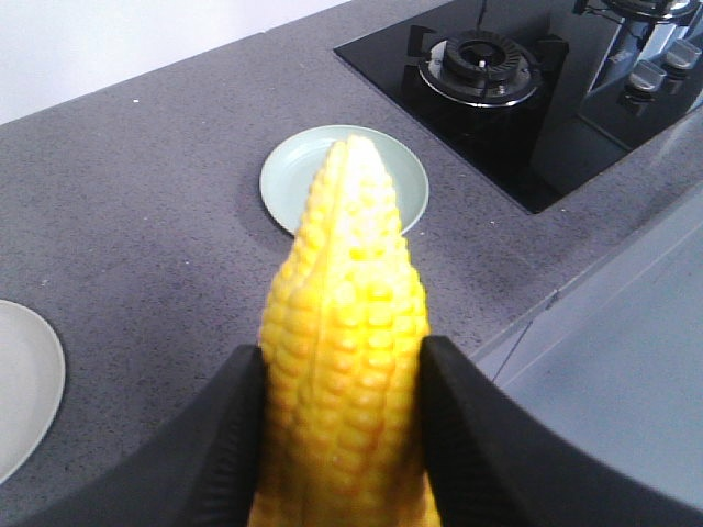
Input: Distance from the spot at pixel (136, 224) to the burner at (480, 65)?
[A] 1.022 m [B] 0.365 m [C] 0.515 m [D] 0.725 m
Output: [C]
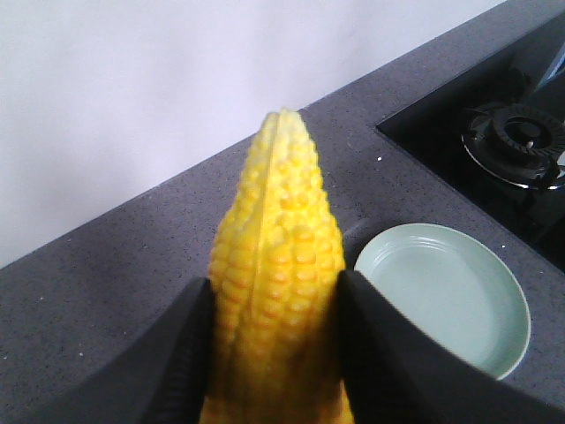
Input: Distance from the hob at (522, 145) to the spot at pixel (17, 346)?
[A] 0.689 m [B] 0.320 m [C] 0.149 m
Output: [A]
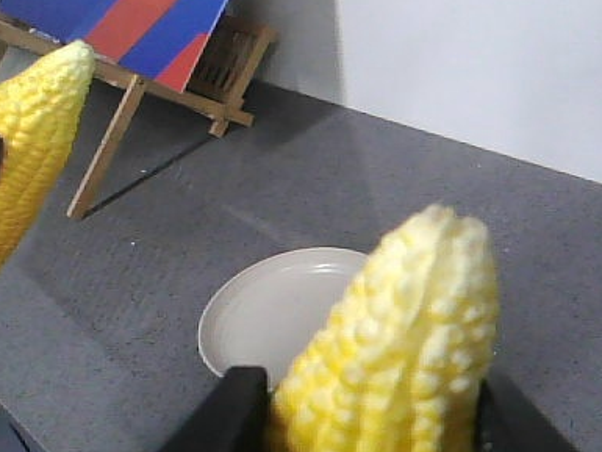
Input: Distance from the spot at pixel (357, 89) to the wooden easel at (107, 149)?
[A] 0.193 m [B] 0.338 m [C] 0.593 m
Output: [B]
